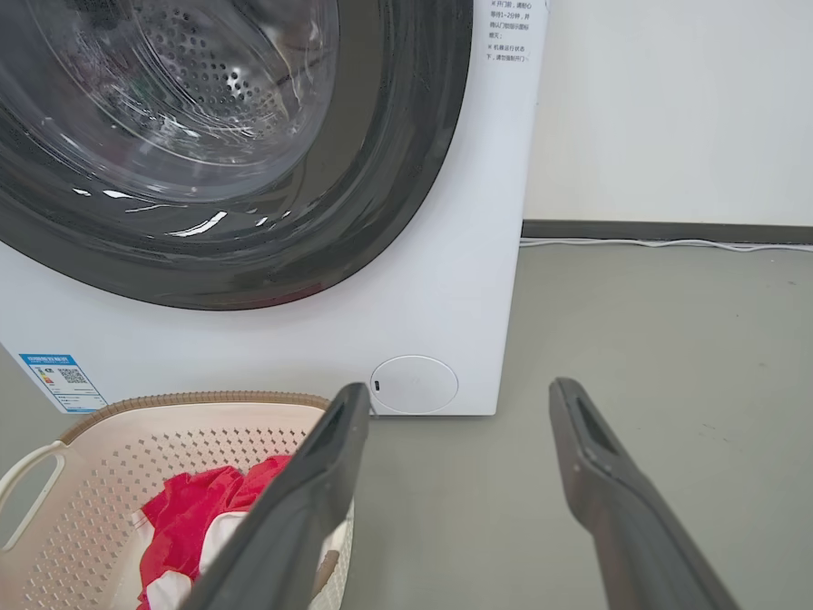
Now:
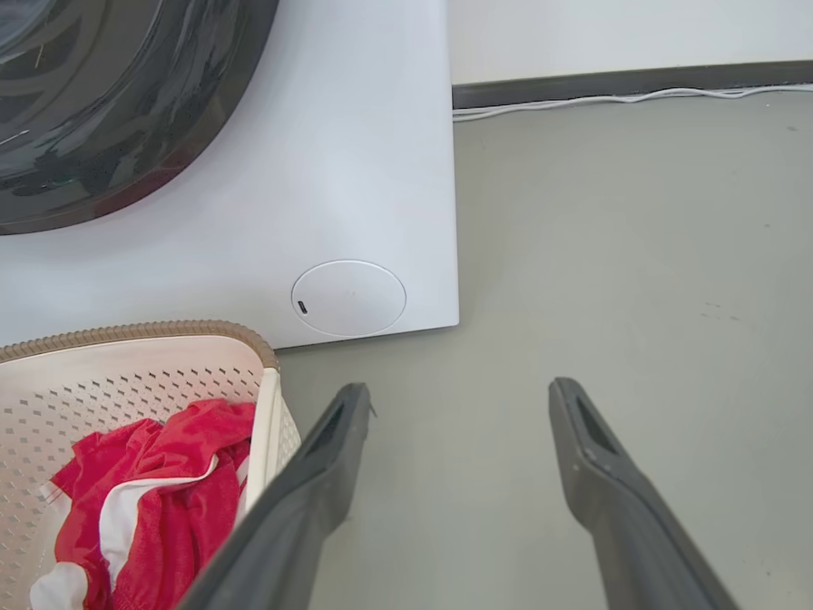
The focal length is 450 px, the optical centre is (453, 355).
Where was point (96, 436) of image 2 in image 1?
[185, 475]
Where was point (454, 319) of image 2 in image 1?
[491, 410]
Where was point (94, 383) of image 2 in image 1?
[200, 432]
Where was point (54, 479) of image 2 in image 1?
[143, 508]
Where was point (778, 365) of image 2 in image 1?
[762, 479]
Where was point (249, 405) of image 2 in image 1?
hidden
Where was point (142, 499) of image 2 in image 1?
[236, 528]
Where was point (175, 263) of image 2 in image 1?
[280, 346]
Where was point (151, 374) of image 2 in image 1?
[247, 430]
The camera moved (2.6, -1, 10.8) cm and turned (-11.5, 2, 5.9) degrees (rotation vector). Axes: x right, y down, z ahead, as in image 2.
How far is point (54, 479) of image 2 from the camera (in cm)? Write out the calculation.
Match in image 1: (143, 508)
Lens distortion: too large to triangulate
Depth ≈ 43.1 cm
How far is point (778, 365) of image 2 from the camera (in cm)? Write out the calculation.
Match in image 1: (762, 479)
Lens distortion: small
Without the rotation = (762, 479) rotated by (11.5, -2, -5.9) degrees = (738, 355)
Shift in x = 738 - 778 = -40 px
Pixels from centre = 738 - 453 = 285 px
Depth = (focal length · move right - pixels from centre · move ahead) / shift = (450 · 2.6 - 285 · 10.8) / (-40) = (1170 - 3078) / (-40) = -1908 / (-40) = 47.7 cm
